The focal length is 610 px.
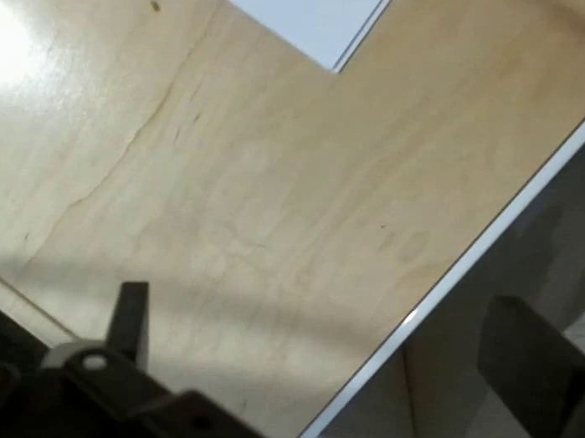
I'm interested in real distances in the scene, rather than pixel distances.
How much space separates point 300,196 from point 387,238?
5.3 centimetres

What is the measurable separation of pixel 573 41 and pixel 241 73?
16.1 centimetres

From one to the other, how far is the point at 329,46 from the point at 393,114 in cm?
4.9

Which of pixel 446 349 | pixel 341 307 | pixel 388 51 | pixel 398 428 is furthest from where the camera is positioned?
pixel 446 349

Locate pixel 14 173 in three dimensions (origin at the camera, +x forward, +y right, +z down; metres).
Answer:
(0.373, -0.177, -0.029)

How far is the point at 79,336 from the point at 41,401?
1.002 feet

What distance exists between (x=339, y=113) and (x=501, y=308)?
19.5cm

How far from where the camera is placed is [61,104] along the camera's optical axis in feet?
1.172

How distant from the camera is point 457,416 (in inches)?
22.38

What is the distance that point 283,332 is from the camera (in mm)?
372

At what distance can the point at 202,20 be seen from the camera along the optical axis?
0.333 metres

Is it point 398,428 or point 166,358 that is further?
point 398,428

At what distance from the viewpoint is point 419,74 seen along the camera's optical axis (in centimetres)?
32.5

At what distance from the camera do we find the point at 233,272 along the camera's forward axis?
1.203ft

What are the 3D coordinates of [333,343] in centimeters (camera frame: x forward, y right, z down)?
(36.9, 2.4, 7.4)

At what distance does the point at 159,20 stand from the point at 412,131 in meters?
0.149

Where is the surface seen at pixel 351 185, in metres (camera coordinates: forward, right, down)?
(0.344, 0.032, -0.018)

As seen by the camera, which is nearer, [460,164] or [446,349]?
[460,164]

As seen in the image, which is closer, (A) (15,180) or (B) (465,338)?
(A) (15,180)

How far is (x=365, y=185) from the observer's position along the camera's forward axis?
0.342 metres

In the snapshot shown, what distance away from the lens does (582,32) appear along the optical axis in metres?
0.312

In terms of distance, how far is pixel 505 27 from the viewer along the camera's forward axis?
12.41 inches

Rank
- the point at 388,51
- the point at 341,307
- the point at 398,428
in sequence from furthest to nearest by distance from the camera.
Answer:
the point at 398,428
the point at 341,307
the point at 388,51
